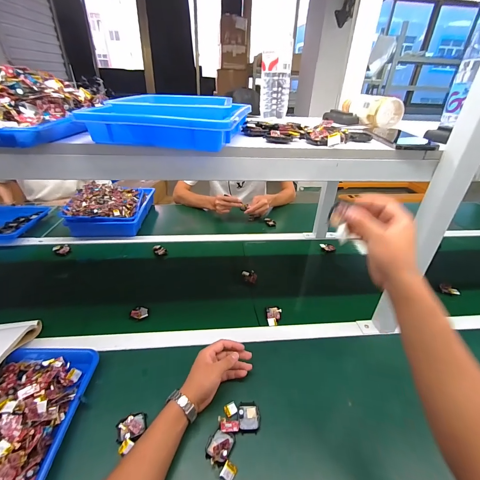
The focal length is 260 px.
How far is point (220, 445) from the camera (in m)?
0.419
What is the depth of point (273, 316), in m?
0.653
